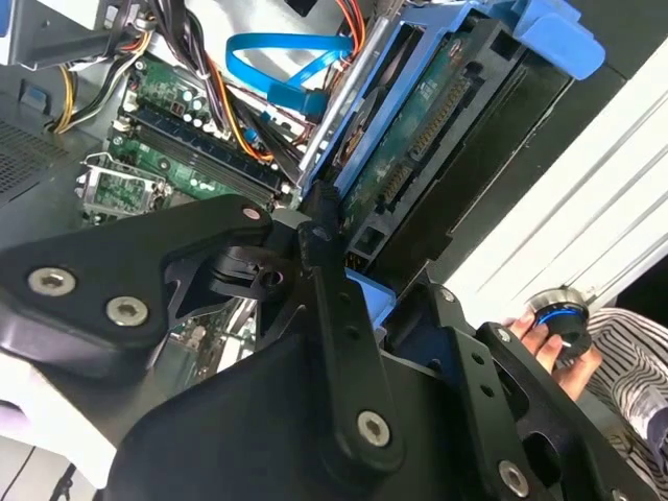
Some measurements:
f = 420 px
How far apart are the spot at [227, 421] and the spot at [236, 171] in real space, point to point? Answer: The distance is about 31.7 centimeters.
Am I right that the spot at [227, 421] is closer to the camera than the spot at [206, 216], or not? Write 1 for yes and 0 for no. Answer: 1
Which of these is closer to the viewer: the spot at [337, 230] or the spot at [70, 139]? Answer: The spot at [337, 230] is the nearer one.
